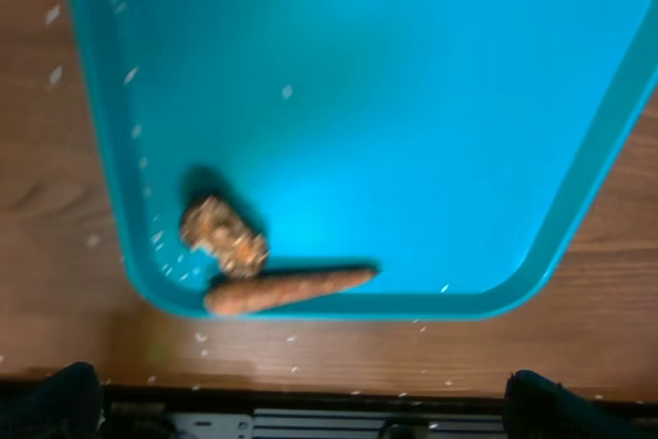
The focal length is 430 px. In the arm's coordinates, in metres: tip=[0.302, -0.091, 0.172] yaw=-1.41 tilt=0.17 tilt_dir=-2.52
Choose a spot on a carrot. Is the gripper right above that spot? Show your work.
Carrot: at (291, 288)
Spot straight below the gripper: (280, 117)
Error right in the picture ≈ 0.005 m
Error up in the picture ≈ -0.114 m
Picture right, in the arm's axes = (cos(yaw), sin(yaw)) = (cos(-1.41), sin(-1.41)) = (0.160, -0.987)
Picture up, in the arm's axes = (-sin(yaw), cos(yaw)) = (0.987, 0.160)
Move = error right × picture right + error up × picture up = 0.005 × (0.160, -0.987) + (-0.114) × (0.987, 0.160) = (-0.112, -0.023) m
Goal = tip + move = (0.302, -0.091) + (-0.112, -0.023) = (0.190, -0.114) m
Distance to move = √((-0.112)² + (-0.023)²) = 0.114 m
Lined up (within 0.02 m)? 0.114 ≥ 0.02, so no
